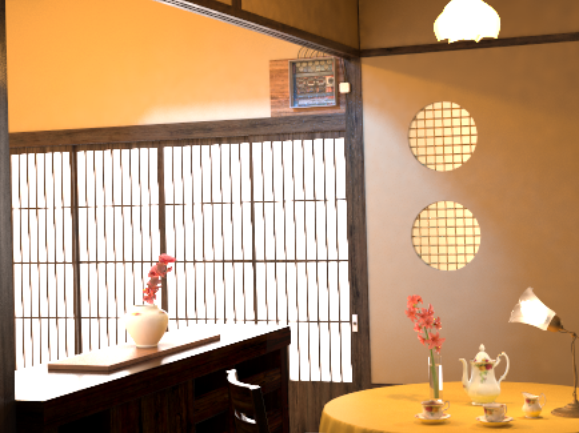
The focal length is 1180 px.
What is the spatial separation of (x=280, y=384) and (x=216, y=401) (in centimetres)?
73

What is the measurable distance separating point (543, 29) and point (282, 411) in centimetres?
278

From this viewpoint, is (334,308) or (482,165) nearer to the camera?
(482,165)

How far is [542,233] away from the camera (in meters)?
6.91

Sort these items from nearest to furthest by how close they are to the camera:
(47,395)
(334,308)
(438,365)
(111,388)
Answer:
1. (47,395)
2. (111,388)
3. (438,365)
4. (334,308)

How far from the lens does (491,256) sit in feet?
23.0

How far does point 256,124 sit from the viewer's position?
7529mm

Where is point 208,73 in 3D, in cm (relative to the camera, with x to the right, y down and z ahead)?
(-53, -93, 765)

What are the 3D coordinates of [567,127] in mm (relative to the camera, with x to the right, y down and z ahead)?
(1596, -516, 6845)

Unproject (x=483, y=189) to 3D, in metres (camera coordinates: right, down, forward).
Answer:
(1.14, -0.16, 7.03)

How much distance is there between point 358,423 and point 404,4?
3.26 meters

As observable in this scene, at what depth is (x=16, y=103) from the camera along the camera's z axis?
26.8ft

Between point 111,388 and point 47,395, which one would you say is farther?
point 111,388

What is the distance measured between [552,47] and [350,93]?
1.25 metres

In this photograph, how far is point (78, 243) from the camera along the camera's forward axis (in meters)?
8.09

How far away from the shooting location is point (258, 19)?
5741mm

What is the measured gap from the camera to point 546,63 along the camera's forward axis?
6879mm

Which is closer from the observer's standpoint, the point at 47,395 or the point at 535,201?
the point at 47,395

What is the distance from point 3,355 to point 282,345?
2143 millimetres

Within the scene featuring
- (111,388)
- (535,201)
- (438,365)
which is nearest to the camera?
(111,388)

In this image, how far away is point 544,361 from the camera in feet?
22.7

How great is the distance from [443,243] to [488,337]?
8.24 ft

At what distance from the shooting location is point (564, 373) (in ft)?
22.6
